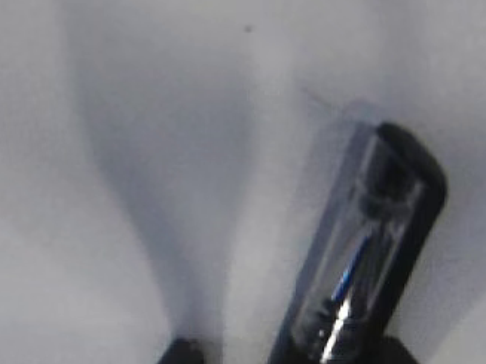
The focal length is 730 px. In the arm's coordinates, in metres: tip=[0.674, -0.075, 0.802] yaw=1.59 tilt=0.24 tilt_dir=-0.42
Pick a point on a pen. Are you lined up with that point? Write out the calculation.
Pen: at (335, 326)
Going straight down, the gripper lands at: (279, 362)
Offset right in the image ≈ 0.008 m
Offset up in the image ≈ 0.014 m
Image right, in the arm's axes = (cos(yaw), sin(yaw)) = (cos(1.59), sin(1.59)) = (-0.019, 1.000)
Image up, in the arm's axes = (-sin(yaw), cos(yaw)) = (-1.000, -0.019)
Move = offset right · image right + offset up · image up = 0.008 · (-0.019, 1.000) + 0.014 · (-1.000, -0.019) = (-0.014, 0.008) m
Goal = tip + move = (0.674, -0.075) + (-0.014, 0.008) = (0.660, -0.067) m
Distance to move = √((-0.014)² + 0.008²) = 0.016 m
Lined up (within 0.02 m)? 0.016 < 0.02, so yes
